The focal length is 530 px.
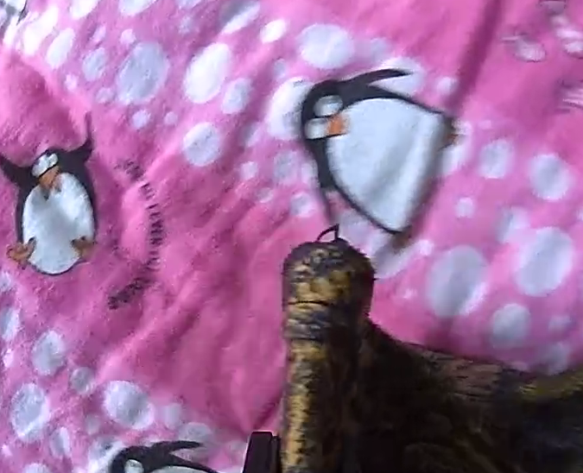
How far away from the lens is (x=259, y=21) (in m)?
0.169

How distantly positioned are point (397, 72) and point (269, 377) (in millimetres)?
106

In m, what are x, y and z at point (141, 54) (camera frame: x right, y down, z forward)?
(-0.053, -0.065, 0.175)

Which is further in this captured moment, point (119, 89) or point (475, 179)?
point (119, 89)

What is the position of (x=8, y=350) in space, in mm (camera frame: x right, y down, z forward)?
(-102, 37, 167)

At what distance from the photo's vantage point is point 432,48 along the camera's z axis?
0.514 ft

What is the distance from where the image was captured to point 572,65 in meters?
0.150

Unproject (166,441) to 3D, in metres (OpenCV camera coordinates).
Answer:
(-0.043, 0.068, 0.167)

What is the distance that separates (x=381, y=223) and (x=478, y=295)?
0.037 m

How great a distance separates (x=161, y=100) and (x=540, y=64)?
4.94 inches

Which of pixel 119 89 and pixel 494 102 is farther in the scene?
pixel 119 89

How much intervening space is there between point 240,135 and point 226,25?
40mm

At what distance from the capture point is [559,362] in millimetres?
147

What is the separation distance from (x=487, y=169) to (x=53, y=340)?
15.2 centimetres

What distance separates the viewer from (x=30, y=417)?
166 millimetres

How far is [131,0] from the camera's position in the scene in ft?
0.576

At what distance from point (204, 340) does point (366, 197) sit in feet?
0.229

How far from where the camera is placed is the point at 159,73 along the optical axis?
0.175 metres

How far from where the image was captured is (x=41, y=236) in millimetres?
173

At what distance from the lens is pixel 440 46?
15.6cm
